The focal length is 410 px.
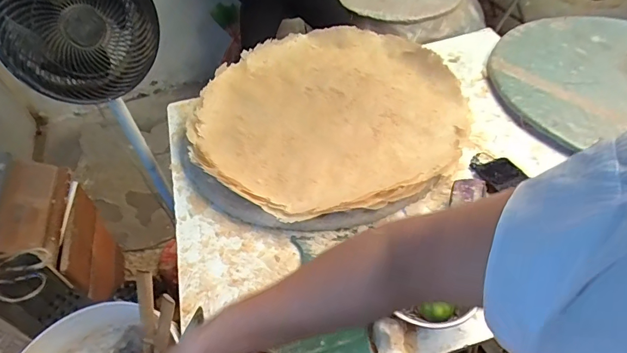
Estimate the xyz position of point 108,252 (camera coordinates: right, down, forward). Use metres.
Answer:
(-0.733, 0.271, 1.451)

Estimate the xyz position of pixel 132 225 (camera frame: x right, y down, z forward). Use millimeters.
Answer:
(-753, 203, 1693)

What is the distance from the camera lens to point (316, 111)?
38.03 inches

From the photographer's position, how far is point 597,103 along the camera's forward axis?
0.897 meters

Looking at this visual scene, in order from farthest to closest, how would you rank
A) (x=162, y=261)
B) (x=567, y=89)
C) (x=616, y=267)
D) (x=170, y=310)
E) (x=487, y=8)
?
(x=487, y=8)
(x=162, y=261)
(x=567, y=89)
(x=170, y=310)
(x=616, y=267)

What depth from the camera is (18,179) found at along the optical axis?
3.669 ft

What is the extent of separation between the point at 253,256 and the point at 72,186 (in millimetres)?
798

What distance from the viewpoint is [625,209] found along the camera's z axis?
186mm

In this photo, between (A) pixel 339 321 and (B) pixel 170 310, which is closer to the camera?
(A) pixel 339 321

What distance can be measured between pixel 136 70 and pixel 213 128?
199 millimetres

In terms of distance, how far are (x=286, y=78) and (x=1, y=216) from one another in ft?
2.728

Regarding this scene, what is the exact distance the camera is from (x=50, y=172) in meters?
1.178

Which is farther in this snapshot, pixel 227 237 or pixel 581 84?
pixel 581 84

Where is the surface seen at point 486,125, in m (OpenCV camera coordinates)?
(0.385, -0.114, 0.904)

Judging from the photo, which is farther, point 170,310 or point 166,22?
point 166,22

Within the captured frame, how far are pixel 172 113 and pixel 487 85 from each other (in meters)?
0.806

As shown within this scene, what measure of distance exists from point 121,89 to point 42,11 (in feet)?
0.605

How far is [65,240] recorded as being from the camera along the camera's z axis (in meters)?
1.142

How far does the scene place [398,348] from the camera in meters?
0.584

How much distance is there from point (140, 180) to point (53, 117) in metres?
0.833

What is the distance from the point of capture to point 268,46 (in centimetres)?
114.2

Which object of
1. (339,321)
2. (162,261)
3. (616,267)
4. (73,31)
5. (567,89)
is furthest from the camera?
(162,261)

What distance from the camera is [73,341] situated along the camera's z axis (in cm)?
73.8
